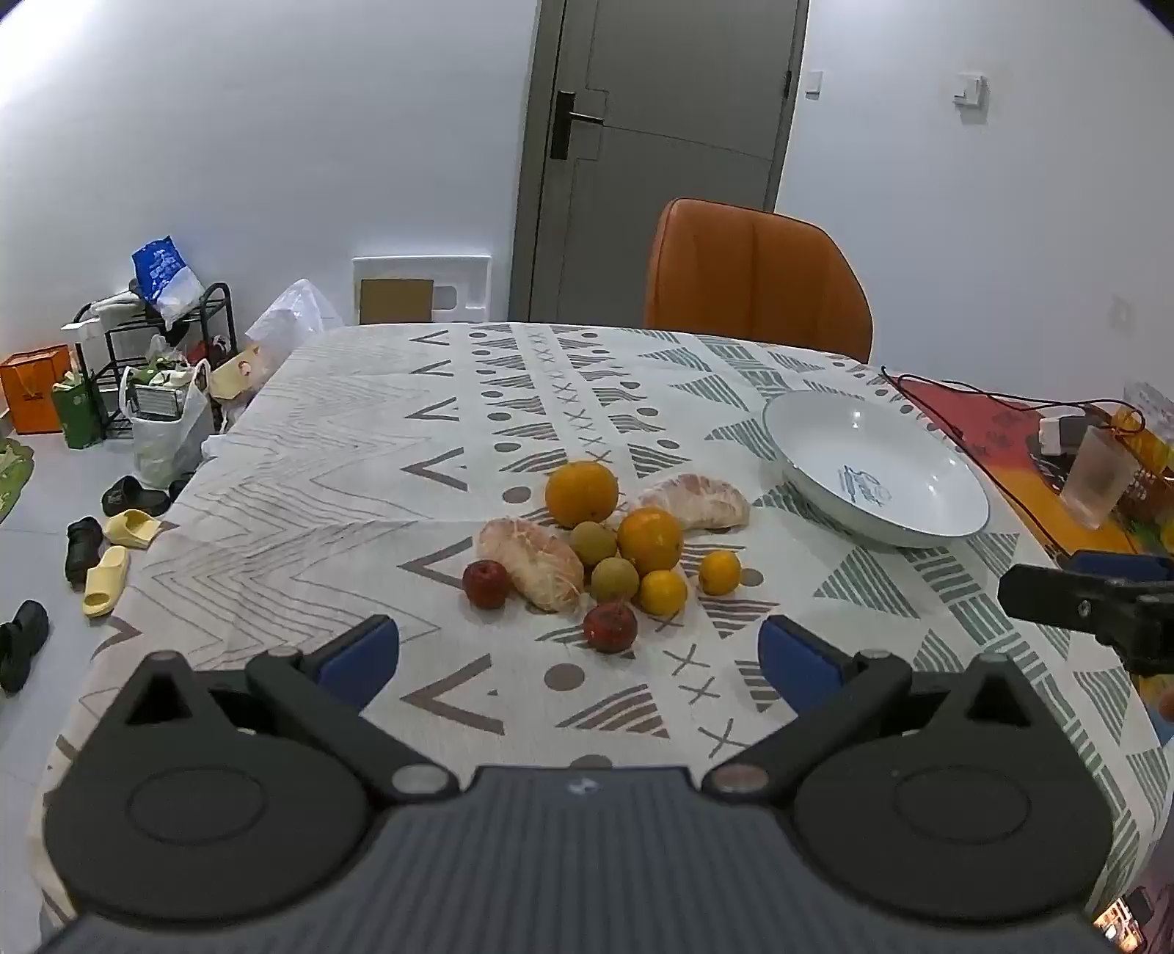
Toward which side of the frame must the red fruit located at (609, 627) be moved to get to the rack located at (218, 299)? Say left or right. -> Left.
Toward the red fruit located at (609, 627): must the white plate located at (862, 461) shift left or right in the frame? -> Left.
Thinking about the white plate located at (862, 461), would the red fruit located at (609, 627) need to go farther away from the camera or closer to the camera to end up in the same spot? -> Farther.
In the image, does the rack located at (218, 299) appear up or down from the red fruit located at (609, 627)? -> Up.
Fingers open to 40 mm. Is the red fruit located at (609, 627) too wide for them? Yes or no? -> No.
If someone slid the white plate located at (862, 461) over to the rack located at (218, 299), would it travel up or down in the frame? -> Up.
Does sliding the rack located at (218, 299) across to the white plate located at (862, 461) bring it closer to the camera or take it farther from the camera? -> Closer.
